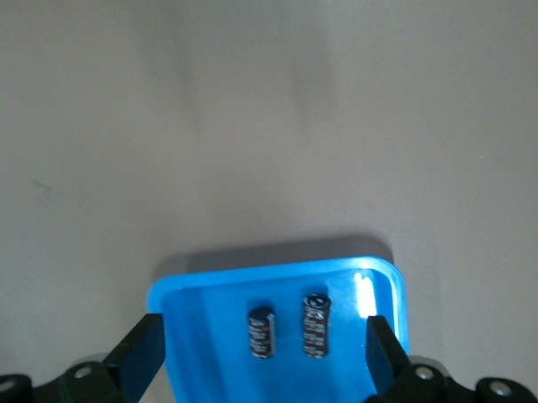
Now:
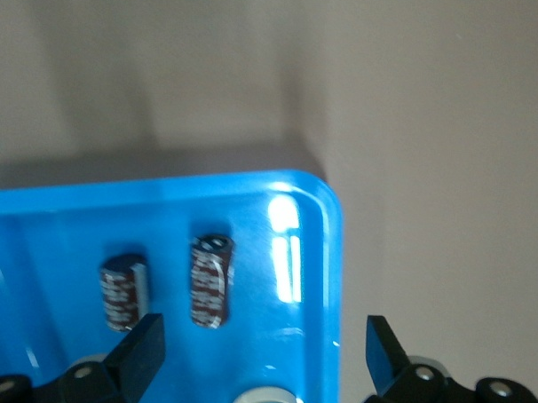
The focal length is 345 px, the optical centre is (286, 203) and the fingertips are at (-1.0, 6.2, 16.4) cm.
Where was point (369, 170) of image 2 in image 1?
[423, 248]
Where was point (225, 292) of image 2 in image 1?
[326, 334]
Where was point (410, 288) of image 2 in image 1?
[465, 331]
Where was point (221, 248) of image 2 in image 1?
[322, 304]
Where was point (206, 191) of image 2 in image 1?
[311, 270]
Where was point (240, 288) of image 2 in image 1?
[336, 331]
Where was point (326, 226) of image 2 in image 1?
[393, 289]
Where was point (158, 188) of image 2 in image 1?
[281, 270]
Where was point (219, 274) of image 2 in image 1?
[322, 322]
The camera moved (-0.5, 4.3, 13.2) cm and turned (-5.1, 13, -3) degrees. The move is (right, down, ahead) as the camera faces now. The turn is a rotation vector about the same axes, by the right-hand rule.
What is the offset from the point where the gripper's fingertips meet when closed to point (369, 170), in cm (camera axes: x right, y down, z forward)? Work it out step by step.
Match in image 1: (423, 248)
Lens distortion: small
Corrected for the turn = (423, 248) rotated by (5.1, -13, 3) degrees = (336, 220)
Disparity in y = 220 - 170 = 50 px
Pixels from centre = 220 - 203 = 17 px
Depth = (focal length × move down - pixels from centre × move ahead) / disparity = (345 × 4.3 - 17 × 13.2) / 50 = (1483.5 - 224.4) / 50 = 1259.1 / 50 = 25.2 cm
Right of the camera = (x - centre x) × depth / focal length = (369 - 286) × 25.2 / 345 = 6.1 cm
Down from the camera = (y - centre y) × depth / focal length = (170 - 203) × 25.2 / 345 = -2.4 cm
Offset = (right, down, depth) - fingertips = (6.1, -2.4, 25.2) - (-1.0, 6.2, 16.4) = (7.1, -8.6, 8.8) cm
If I closed now, would that point be between the fingertips? no
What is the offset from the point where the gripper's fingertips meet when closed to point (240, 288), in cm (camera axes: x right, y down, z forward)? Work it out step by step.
Match in image 1: (336, 331)
Lens distortion: small
Corrected for the turn = (336, 331) rotated by (5.1, -13, 3) degrees = (251, 297)
Disparity in x = 251 - 240 = 11 px
Pixels from centre = 251 - 286 = -35 px
Depth = (focal length × move right - pixels from centre × move ahead) / disparity = (345 × (-0.5) - (-35) × 13.2) / 11 = (-172.5 - (-462)) / 11 = 289.5 / 11 = 26.3 cm
Right of the camera = (x - centre x) × depth / focal length = (240 - 286) × 26.3 / 345 = -3.5 cm
Down from the camera = (y - centre y) × depth / focal length = (288 - 203) × 26.3 / 345 = 6.5 cm
Offset = (right, down, depth) - fingertips = (-3.5, 6.5, 26.3) - (-1.0, 6.2, 16.4) = (-2.5, 0.3, 9.9) cm
If I closed now, would that point be between the fingertips? no
